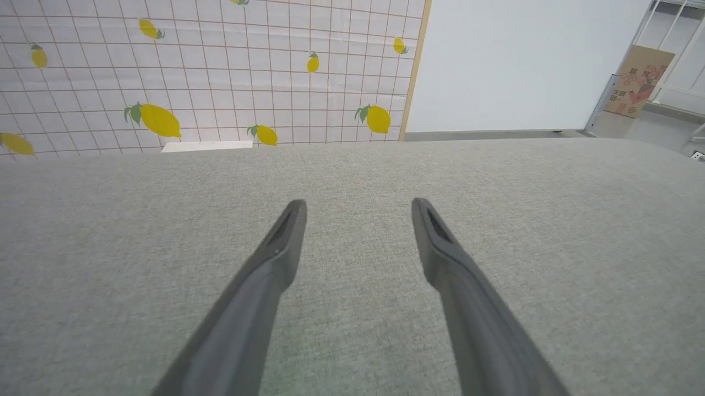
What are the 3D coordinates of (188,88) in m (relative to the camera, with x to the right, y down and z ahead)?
(-0.398, -0.244, 0.656)

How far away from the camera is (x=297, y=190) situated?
221mm

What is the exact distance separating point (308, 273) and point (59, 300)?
124 mm

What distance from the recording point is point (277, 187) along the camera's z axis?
0.732 feet

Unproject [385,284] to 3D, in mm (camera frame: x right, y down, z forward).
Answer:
(19, 52, 145)

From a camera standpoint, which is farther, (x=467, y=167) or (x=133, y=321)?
(x=467, y=167)

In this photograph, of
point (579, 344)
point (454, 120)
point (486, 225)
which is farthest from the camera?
point (454, 120)

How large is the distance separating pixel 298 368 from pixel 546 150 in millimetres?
385

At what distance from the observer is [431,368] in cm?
11.2

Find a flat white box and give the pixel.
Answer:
(206, 145)

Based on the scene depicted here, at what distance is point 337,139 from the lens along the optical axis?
84.0 centimetres

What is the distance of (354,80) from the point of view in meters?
0.751

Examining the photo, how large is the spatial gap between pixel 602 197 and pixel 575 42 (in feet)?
3.996

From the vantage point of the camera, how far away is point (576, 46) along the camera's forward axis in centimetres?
107.0

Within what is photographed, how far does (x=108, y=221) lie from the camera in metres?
0.175

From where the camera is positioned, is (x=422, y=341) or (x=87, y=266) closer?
(x=422, y=341)

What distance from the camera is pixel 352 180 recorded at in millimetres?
239

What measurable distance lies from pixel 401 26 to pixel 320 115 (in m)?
0.319
